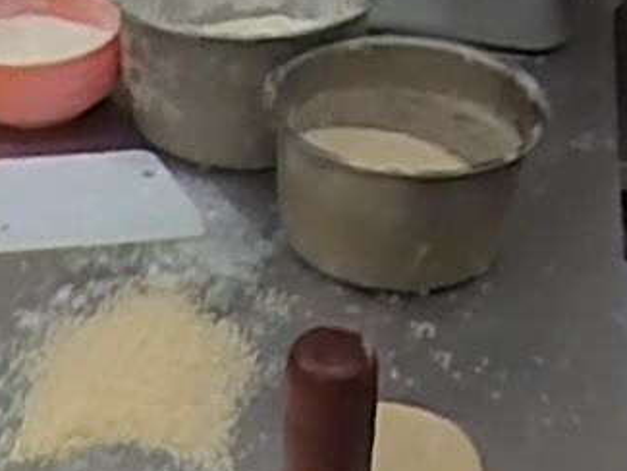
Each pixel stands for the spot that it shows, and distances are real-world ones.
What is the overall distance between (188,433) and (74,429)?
1.89 inches

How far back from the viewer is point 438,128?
691mm

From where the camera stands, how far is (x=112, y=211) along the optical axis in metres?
0.650

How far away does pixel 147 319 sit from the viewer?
577 millimetres

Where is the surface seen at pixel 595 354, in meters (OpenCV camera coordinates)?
(0.128, 0.054, 0.586)

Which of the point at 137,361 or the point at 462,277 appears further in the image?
the point at 462,277

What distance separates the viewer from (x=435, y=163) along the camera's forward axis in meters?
0.703

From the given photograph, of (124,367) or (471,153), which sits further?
(471,153)

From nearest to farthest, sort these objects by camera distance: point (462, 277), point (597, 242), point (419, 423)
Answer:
point (419, 423) < point (462, 277) < point (597, 242)

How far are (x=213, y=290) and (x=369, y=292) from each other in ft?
0.249

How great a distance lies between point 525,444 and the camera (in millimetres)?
539

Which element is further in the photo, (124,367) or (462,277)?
(462,277)

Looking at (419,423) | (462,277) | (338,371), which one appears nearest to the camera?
(338,371)

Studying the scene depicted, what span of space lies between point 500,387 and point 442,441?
0.054 metres

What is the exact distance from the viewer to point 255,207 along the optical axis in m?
0.664

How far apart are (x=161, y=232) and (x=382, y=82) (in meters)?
0.148

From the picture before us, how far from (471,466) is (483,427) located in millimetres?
34

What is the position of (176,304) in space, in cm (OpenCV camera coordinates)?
(-6.5, 3.3, 59.0)

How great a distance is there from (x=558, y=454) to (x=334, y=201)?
5.92 inches

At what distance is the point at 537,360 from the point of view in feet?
1.895

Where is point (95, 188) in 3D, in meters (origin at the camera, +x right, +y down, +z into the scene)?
(-0.118, -0.025, 0.665)

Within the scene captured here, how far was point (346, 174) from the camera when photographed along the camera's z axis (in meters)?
0.574

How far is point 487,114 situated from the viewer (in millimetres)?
671
